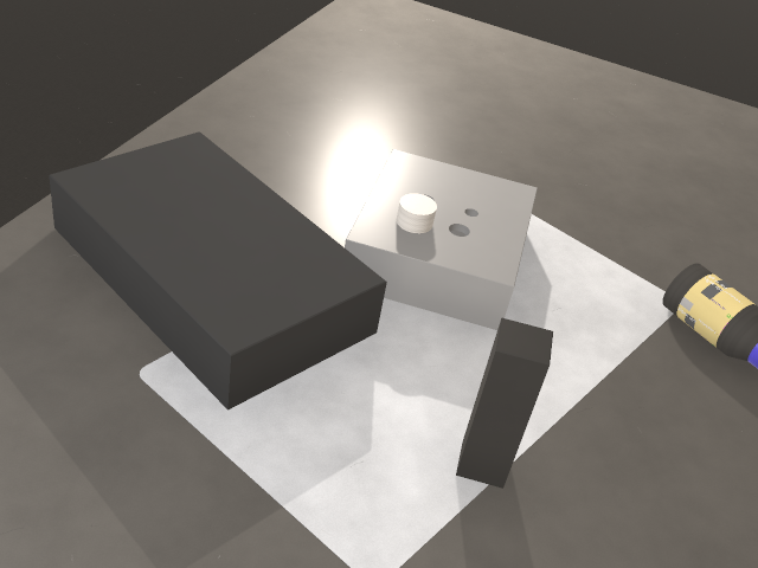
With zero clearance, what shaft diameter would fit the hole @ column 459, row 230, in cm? 1.7
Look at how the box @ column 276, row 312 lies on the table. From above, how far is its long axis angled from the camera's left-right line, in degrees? 47
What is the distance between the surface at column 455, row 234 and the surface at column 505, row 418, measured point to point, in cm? 21.0
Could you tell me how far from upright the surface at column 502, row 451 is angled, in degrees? 0
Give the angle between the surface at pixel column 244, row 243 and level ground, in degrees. 0
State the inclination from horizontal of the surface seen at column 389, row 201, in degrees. 0
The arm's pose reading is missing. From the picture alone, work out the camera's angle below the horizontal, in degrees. 39
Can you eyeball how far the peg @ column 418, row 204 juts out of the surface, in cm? 1.7
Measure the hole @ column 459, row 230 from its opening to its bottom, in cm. 0.7
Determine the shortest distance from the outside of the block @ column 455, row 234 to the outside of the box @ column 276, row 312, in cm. 1.2
